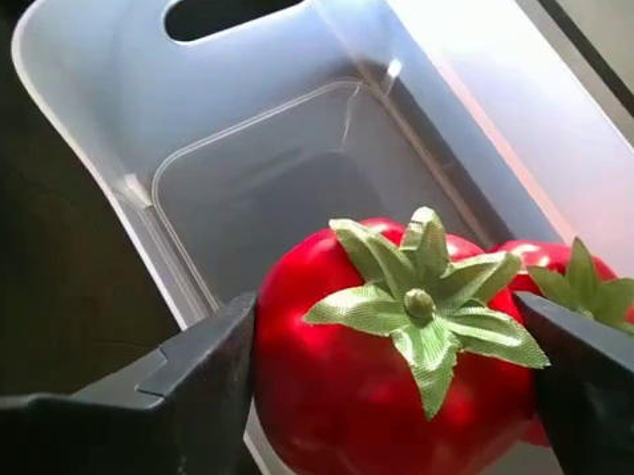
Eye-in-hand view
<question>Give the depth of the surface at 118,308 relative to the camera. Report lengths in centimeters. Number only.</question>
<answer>17.4</answer>
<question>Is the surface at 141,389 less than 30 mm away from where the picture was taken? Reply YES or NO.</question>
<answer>NO</answer>
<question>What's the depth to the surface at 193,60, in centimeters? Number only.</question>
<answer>15.5</answer>
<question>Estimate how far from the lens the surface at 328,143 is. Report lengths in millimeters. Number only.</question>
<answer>204</answer>
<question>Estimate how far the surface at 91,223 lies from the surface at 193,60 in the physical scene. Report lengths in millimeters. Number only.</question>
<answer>79</answer>
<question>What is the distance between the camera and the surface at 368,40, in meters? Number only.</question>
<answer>0.190</answer>
